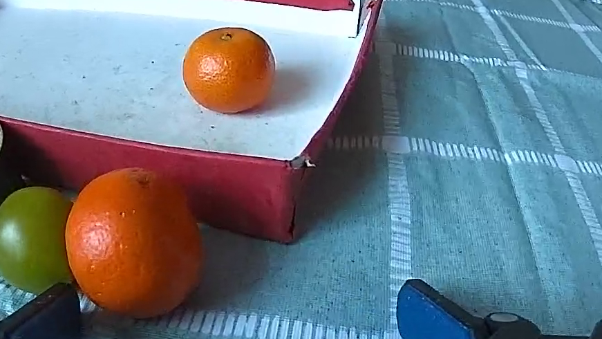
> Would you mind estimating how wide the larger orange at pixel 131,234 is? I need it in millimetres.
38 mm
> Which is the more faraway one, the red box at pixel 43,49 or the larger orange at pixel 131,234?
the red box
